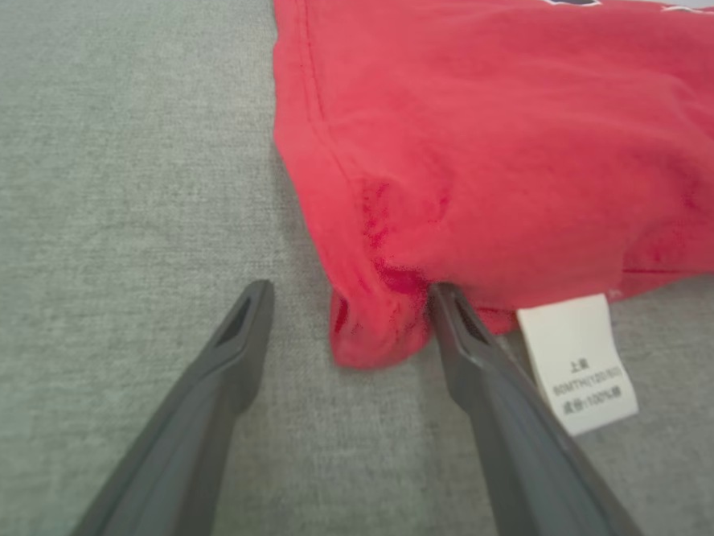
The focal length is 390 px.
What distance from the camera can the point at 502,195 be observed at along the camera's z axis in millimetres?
105

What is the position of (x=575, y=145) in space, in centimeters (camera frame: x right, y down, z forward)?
(6.1, -3.4, 11.2)

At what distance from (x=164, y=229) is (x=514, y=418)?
0.330 feet

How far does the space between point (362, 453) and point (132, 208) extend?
3.70 inches

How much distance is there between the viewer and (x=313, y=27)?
18.8cm

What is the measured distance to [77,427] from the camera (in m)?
0.080

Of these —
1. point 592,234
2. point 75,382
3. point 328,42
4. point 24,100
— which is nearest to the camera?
point 75,382

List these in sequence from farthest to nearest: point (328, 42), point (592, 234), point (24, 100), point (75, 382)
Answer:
1. point (328, 42)
2. point (24, 100)
3. point (592, 234)
4. point (75, 382)

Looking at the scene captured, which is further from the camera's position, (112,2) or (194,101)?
(112,2)

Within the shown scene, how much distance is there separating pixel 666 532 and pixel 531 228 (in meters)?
0.082

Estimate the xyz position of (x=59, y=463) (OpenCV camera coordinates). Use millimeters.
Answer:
(-62, 41, 75)

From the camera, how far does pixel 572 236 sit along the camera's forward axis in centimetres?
10.4

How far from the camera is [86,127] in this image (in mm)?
129

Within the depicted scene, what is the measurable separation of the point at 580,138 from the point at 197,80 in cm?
13.9

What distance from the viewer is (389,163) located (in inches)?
4.66

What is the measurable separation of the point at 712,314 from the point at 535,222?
85mm

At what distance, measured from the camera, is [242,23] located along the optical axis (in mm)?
194

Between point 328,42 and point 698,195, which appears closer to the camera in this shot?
point 698,195

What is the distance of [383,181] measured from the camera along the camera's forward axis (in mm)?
109

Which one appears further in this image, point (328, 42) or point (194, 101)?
point (328, 42)

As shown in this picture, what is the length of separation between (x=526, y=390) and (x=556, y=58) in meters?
0.144

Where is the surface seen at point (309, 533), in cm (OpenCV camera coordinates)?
(-1.0, 5.6, 7.8)

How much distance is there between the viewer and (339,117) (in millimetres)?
141
